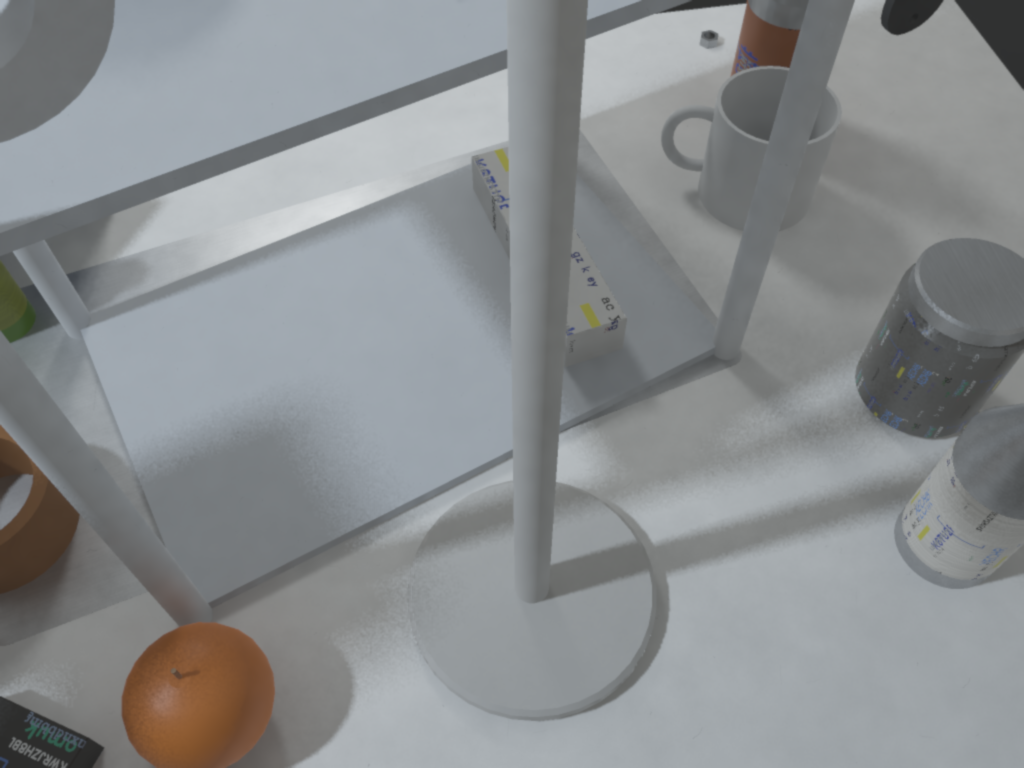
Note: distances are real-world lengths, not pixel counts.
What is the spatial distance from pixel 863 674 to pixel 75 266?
2.066ft

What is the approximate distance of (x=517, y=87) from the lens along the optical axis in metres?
0.243

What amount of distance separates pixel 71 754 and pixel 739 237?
1.874 feet

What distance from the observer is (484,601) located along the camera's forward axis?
0.541 m

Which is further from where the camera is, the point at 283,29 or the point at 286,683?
the point at 286,683

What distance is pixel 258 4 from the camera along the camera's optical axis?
0.372m

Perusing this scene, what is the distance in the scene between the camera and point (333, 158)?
780 mm

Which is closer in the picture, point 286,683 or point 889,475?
point 286,683

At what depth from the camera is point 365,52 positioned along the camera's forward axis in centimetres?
35.3

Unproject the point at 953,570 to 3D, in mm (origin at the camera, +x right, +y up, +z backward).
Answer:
(260, -110, -539)

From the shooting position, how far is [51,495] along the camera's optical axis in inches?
21.78

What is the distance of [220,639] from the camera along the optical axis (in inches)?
18.83

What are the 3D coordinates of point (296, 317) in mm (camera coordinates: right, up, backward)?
(-158, 49, -670)

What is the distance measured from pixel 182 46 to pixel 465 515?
32.0cm

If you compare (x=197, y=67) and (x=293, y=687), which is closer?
(x=197, y=67)

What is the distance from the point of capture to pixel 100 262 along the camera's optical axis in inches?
28.12

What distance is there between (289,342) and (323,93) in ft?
1.112
